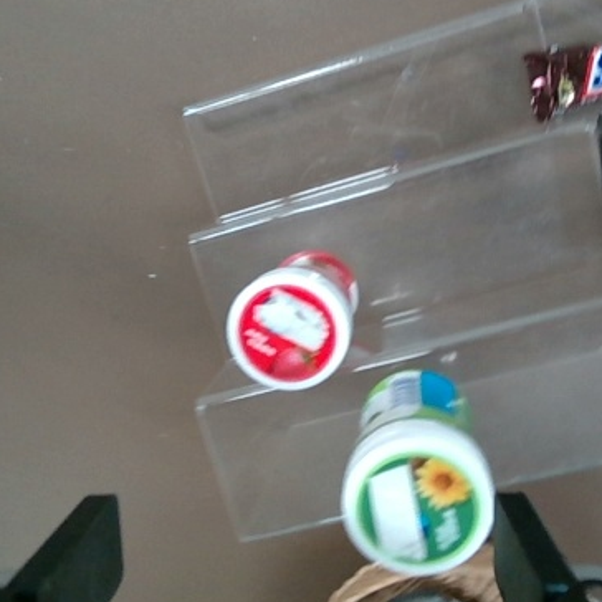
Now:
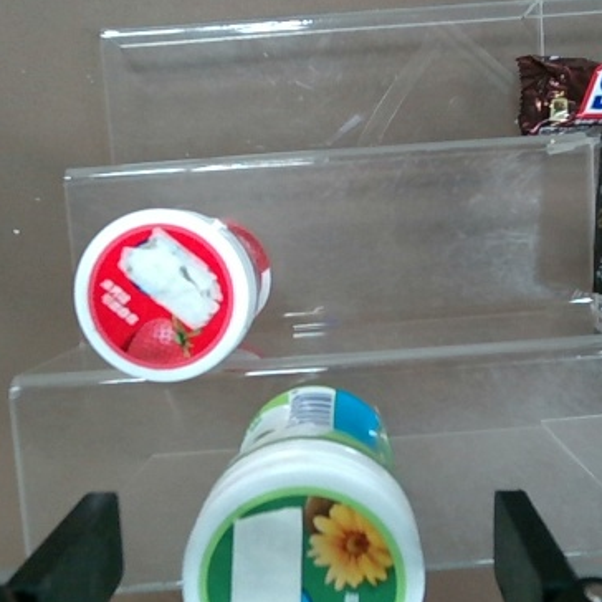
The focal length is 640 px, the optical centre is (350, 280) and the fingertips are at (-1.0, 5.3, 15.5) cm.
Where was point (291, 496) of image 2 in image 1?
[399, 459]
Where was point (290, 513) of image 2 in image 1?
[401, 469]
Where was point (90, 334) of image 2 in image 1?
[245, 367]
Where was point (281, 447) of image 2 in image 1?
[388, 428]
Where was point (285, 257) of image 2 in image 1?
[364, 267]
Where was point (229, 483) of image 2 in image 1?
[360, 456]
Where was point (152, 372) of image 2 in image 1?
[292, 384]
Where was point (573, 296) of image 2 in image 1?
[596, 255]
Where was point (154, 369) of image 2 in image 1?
[293, 382]
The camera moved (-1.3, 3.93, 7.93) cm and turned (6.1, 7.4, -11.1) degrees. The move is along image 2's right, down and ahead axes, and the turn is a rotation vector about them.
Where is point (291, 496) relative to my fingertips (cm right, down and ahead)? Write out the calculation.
Match in image 1: (399, 459)
Lens distortion: small
Without the rotation = (399, 459) rotated by (-6.1, -7.4, 11.1) degrees = (273, 533)
Disparity in y = 533 - 496 = 37 px
Pixels from centre = 533 - 280 = 253 px
Depth = (focal length · move down - pixels from centre · move ahead) / disparity = (640 · 3.93 - 253 · 7.93) / 37 = (2515.2 - 2006.29) / 37 = 508.91 / 37 = 13.8 cm
Right of the camera = (x - centre x) · depth / focal length = (291 - 350) · 13.8 / 640 = -1.3 cm
Down from the camera = (y - centre y) · depth / focal length = (496 - 280) · 13.8 / 640 = 4.7 cm
Offset = (right, down, depth) - fingertips = (-1.3, 4.7, 13.8) - (-1.0, 5.3, 15.5) = (-0.3, -0.6, -1.7) cm
Between the fingers? yes
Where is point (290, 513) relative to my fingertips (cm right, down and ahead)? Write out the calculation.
Match in image 1: (401, 469)
Lens distortion: small
Without the rotation = (401, 469) rotated by (-6.1, -7.4, 11.1) degrees = (273, 544)
Disparity in y = 544 - 513 = 31 px
Pixels from centre = 544 - 280 = 264 px
Depth = (focal length · move down - pixels from centre · move ahead) / disparity = (640 · 3.93 - 264 · 7.93) / 31 = (2515.2 - 2093.52) / 31 = 421.68 / 31 = 13.6 cm
Right of the camera = (x - centre x) · depth / focal length = (290 - 350) · 13.6 / 640 = -1.3 cm
Down from the camera = (y - centre y) · depth / focal length = (513 - 280) · 13.6 / 640 = 5.0 cm
Offset = (right, down, depth) - fingertips = (-1.3, 5.0, 13.6) - (-1.0, 5.3, 15.5) = (-0.3, -0.3, -1.9) cm
Between the fingers? yes
